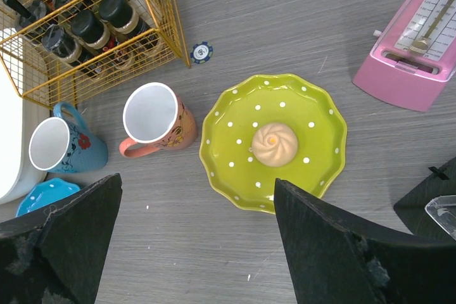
If a sideways scanning beam hits the dark bottle @ 88,28 after the pink mug @ 159,125, is it travelling toward the right or left? Left
Would sliding the dark bottle @ 88,28 a little leftward in the image bring it nearer to the pink mug @ 159,125? No
With scissors working up from the picture's bottom, which of the pink mug @ 159,125 or the dark bottle @ 88,28 do they reach first? The pink mug
